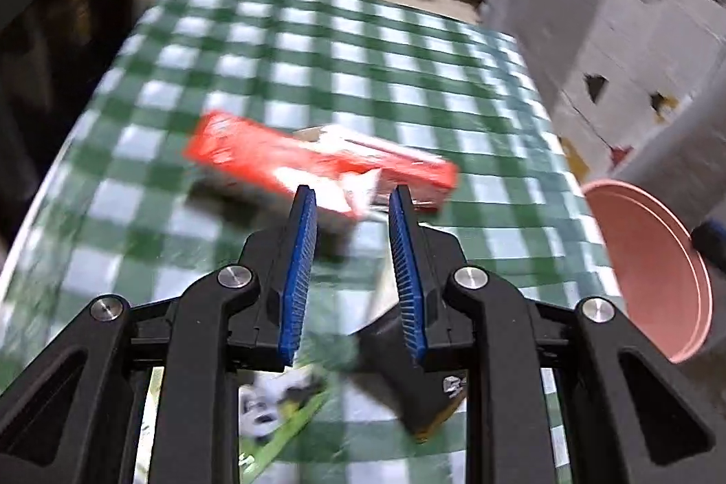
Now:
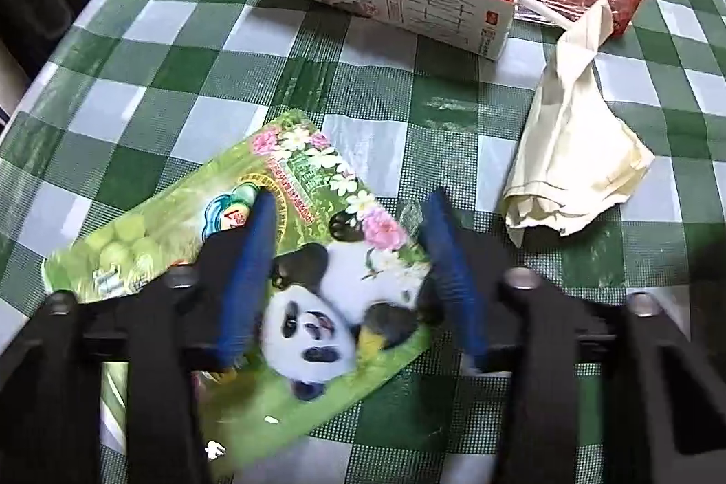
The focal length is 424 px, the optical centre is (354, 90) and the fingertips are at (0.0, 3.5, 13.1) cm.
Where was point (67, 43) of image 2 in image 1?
[43, 211]
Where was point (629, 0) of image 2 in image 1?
[442, 193]
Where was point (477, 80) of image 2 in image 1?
[336, 254]
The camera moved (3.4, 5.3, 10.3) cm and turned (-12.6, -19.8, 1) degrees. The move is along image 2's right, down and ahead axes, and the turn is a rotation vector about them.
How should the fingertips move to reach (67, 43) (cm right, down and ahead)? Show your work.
In image 1: (43, 211)
Lens distortion: too large to triangulate
Estimated depth ≈ 19.1 cm
Right of the camera ≈ -15.7 cm
Down from the camera ≈ -2.6 cm
From the fingertips = (right, down, depth) - fingertips = (-15.7, -2.6, 19.1) - (0.0, 3.5, 13.1) = (-15.7, -6.1, 6.0) cm
Between the fingers? no
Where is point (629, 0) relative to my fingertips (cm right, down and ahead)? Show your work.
In image 1: (442, 193)
Lens distortion: too large to triangulate
Estimated depth ≈ 17.0 cm
Right of the camera ≈ 13.3 cm
Down from the camera ≈ -4.4 cm
From the fingertips = (right, down, depth) - fingertips = (13.3, -4.4, 17.0) - (0.0, 3.5, 13.1) = (13.3, -7.9, 3.9) cm
Between the fingers? no
